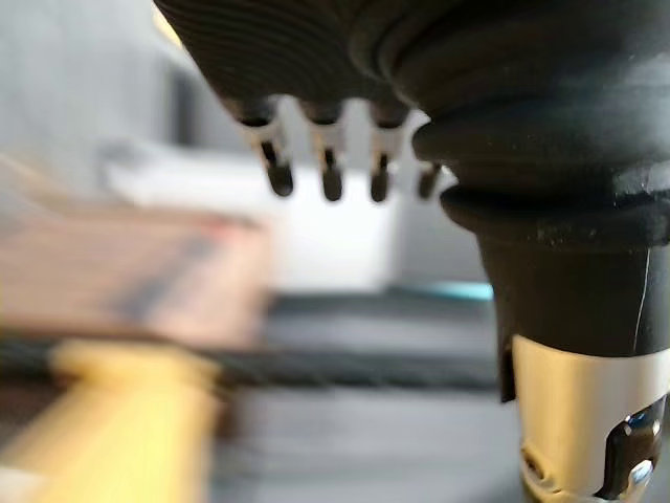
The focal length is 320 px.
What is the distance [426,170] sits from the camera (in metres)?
0.15

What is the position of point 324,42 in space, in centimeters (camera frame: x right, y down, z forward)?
(-0.4, -4.5, 6.5)

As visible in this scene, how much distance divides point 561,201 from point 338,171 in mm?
119

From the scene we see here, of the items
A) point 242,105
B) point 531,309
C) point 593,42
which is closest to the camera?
point 593,42

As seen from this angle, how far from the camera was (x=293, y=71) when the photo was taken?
7.6 cm

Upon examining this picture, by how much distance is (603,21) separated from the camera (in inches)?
1.51

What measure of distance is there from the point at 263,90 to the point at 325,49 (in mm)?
25

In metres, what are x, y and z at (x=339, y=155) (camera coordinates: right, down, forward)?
(-0.003, -0.048, 0.144)

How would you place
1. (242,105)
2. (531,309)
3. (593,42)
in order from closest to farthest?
(593,42)
(531,309)
(242,105)

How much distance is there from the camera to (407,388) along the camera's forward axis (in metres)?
0.30

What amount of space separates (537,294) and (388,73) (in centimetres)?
5.1

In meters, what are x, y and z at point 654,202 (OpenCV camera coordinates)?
(0.046, -0.009, 0.047)

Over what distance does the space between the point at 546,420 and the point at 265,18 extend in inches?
3.83

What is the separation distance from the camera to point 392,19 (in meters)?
0.05

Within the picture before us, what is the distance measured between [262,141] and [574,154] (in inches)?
4.48

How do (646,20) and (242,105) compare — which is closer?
(646,20)

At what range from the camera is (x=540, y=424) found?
66mm

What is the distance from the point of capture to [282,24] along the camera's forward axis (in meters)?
0.06

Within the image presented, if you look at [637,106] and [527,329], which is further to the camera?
[527,329]

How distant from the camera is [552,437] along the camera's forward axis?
0.213ft

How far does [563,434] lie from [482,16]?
0.07 meters

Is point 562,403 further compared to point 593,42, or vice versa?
point 562,403

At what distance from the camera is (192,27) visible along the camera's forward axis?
0.06 meters
